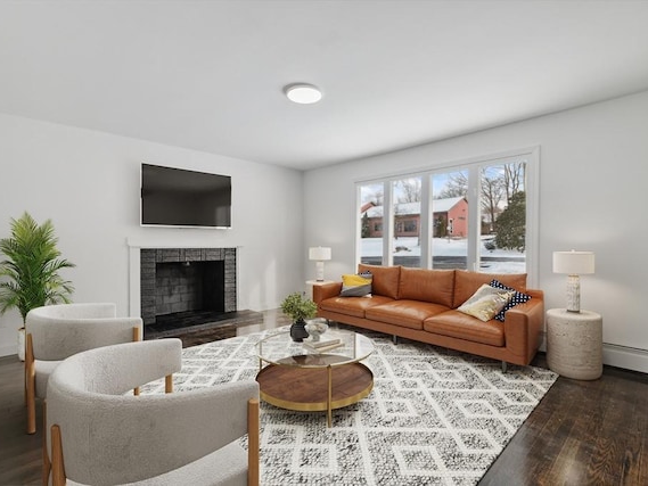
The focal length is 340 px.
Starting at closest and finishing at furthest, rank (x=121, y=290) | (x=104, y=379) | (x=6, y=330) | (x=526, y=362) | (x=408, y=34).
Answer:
(x=104, y=379) → (x=408, y=34) → (x=526, y=362) → (x=6, y=330) → (x=121, y=290)

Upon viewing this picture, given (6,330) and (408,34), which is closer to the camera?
(408,34)

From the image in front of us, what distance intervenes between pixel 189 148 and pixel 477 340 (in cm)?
452

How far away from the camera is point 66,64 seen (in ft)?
8.86

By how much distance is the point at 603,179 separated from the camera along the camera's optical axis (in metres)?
3.31

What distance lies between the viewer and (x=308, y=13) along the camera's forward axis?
6.86 feet

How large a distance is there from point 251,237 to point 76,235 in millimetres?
2391

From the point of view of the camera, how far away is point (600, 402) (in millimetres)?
2529

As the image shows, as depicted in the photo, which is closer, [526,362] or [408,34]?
[408,34]

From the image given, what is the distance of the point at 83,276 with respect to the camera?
166 inches

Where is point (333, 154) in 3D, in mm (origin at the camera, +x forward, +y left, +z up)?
(5310, -145, 1370)

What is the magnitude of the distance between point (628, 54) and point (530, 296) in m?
2.20

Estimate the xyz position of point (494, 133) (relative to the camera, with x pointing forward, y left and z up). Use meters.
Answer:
(4.06, -2.04, 1.30)

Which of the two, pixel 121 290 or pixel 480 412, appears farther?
pixel 121 290

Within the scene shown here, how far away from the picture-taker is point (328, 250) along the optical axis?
18.2ft

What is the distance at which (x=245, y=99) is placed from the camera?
3.33 m

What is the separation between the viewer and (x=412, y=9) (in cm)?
205

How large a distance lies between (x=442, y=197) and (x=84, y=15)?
405 centimetres

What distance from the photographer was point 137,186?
4.65 metres

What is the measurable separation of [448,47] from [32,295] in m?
4.30

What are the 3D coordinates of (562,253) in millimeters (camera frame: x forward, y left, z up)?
(3099, -2176, -93)

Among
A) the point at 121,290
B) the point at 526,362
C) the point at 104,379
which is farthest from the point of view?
the point at 121,290

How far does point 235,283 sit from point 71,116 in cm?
302
